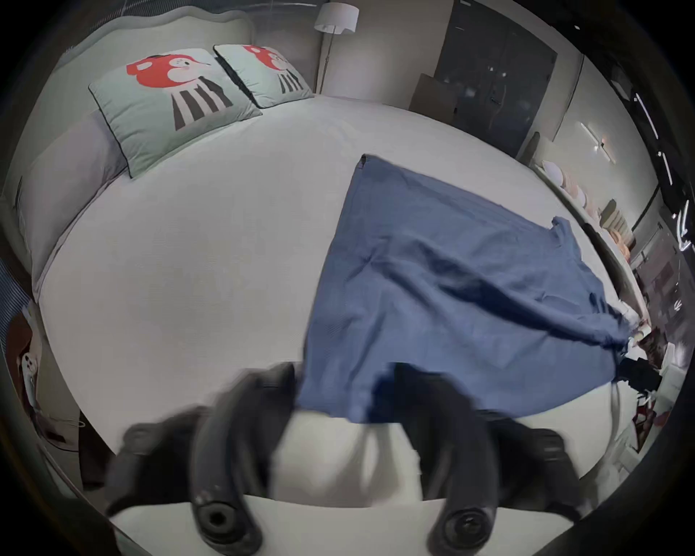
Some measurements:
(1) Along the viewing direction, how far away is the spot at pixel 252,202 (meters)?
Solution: 0.203 m
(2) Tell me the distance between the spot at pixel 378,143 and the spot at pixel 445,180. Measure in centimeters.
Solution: 16.5 cm
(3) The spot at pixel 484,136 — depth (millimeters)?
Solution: 1897 mm
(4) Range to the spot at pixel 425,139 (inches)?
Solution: 19.0 in
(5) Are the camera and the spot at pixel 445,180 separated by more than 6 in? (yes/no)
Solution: yes
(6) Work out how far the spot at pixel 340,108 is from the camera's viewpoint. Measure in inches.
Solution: 23.7 in
